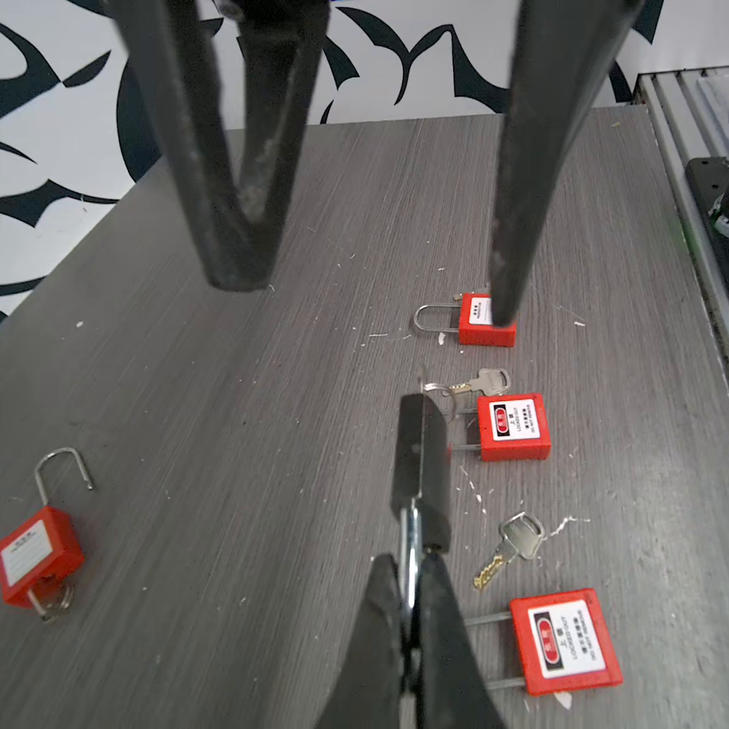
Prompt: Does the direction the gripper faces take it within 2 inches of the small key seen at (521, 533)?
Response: no

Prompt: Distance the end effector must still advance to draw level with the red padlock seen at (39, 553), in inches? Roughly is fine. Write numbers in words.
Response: five inches

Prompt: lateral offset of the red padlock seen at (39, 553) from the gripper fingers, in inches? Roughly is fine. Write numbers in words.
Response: left: nine inches

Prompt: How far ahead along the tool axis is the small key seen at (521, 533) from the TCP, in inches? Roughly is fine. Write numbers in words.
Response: five inches

